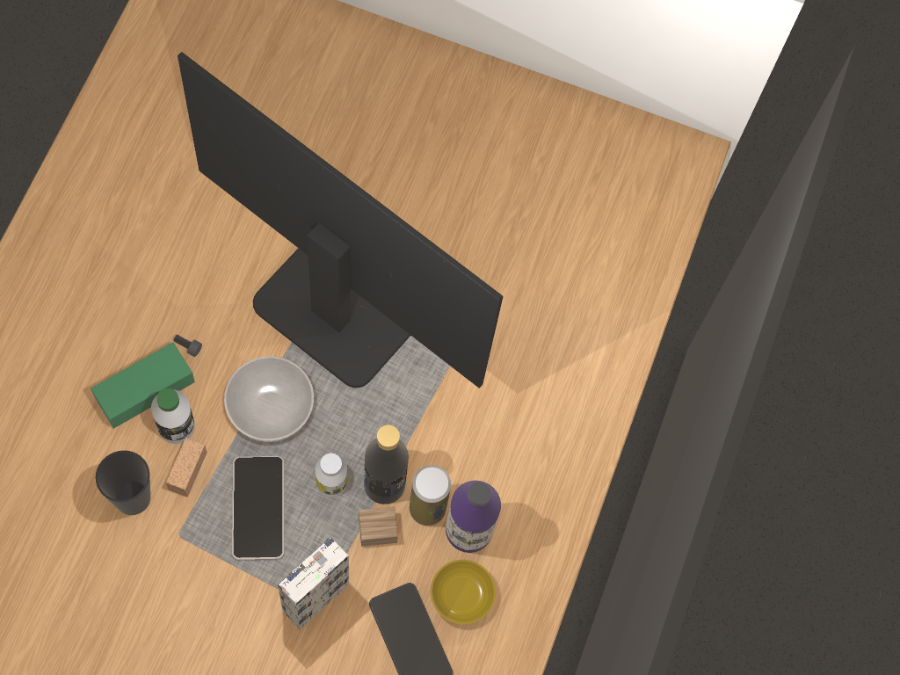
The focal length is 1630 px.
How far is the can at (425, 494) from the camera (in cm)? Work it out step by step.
Physical span ≈ 5.0 cm
Edges: (411, 492), (448, 498)
Apparent span = sqrt((448 - 411)^2 + (498 - 492)^2) = 37 px
Distance from the camera = focal length * physical span / apparent span = 1630 * 5.0 / 37 = 220.3 cm
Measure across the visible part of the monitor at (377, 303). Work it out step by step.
Physical span ≈ 52.5 cm
Edges: (199, 168), (482, 384)
Apparent span = sqrt((482 - 199)^2 + (384 - 168)^2) = 356 px
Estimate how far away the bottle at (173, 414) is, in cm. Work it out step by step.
Physical span ≈ 5.2 cm
Edges: (154, 421), (190, 409)
Apparent span = sqrt((190 - 154)^2 + (421 - 409)^2) = 38 px
Distance from the camera = focal length * physical span / apparent span = 1630 * 5.2 / 38 = 223.1 cm
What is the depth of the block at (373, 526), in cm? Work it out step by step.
Physical span ≈ 5.2 cm
Edges: (359, 528), (396, 524)
Apparent span = sqrt((396 - 359)^2 + (528 - 524)^2) = 37 px
Distance from the camera = focal length * physical span / apparent span = 1630 * 5.2 / 37 = 229.1 cm
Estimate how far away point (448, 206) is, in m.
2.53
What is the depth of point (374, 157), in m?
2.55
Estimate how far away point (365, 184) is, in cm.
253.3
